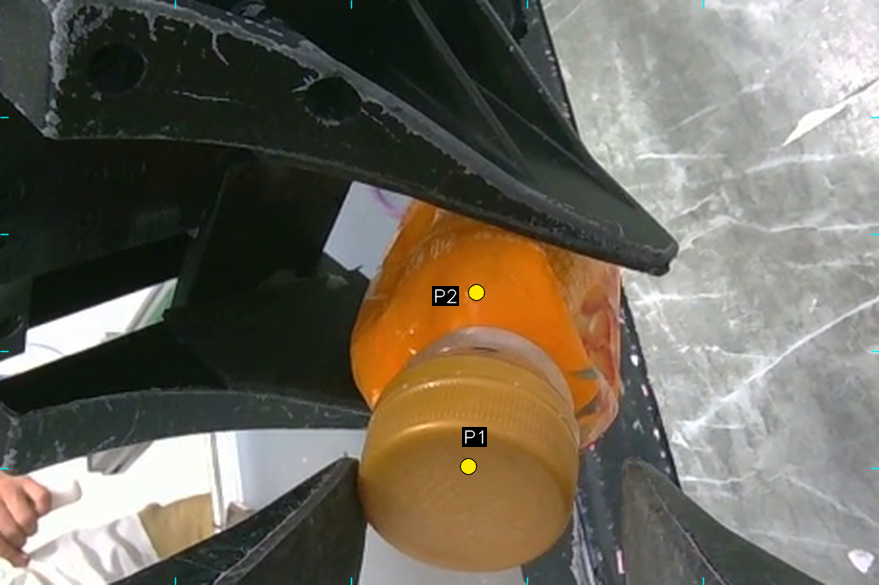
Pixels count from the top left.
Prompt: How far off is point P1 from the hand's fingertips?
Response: About 0.8 inches

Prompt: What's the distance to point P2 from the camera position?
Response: About 5.8 inches

